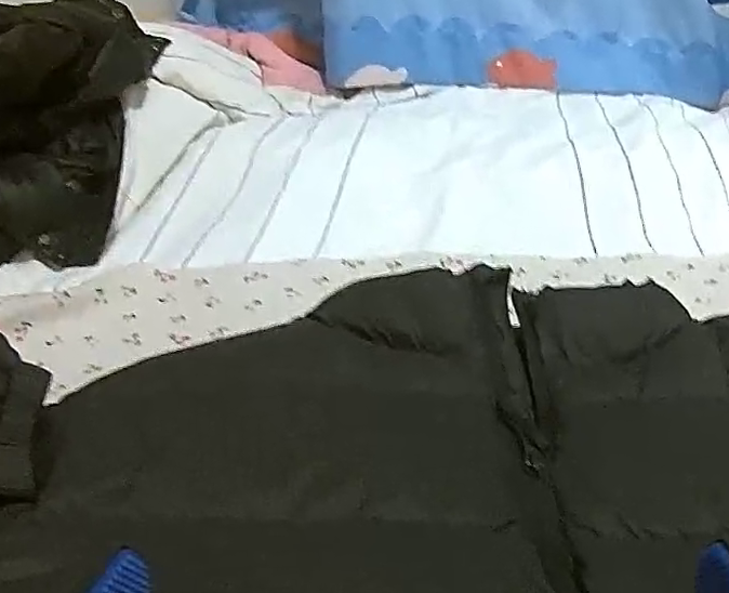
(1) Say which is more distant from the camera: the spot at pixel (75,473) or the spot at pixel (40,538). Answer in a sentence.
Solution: The spot at pixel (75,473) is further away.
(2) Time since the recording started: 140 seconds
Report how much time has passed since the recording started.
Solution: 140 seconds have passed since the recording started.
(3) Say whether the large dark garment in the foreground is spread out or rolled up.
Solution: spread out
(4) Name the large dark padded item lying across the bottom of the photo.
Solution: a puffer jacket
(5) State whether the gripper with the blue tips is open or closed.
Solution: open
